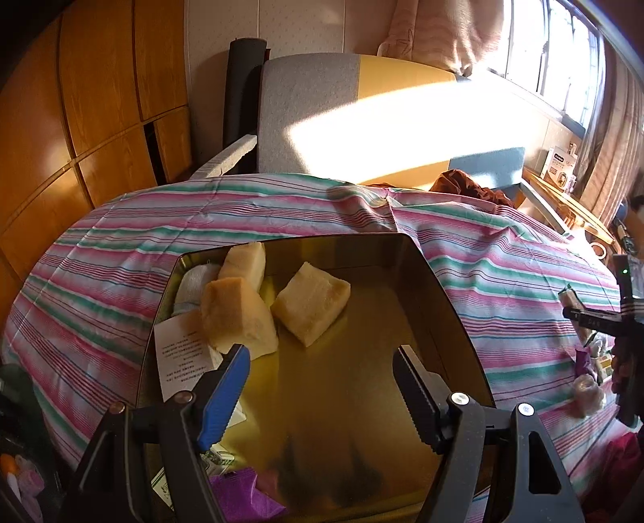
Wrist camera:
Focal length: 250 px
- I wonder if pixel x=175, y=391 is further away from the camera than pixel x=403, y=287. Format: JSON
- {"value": false}
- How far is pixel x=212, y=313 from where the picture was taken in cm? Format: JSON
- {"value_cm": 17.8}
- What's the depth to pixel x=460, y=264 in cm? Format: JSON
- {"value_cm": 32.6}
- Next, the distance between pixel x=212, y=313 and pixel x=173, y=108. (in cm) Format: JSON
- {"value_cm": 125.5}
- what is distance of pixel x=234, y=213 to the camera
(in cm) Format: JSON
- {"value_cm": 39.8}
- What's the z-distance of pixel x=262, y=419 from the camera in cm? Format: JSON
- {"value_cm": 18.6}
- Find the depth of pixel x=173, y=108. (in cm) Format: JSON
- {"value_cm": 82.3}
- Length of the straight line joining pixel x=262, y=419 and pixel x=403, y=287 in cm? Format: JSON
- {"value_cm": 21.4}
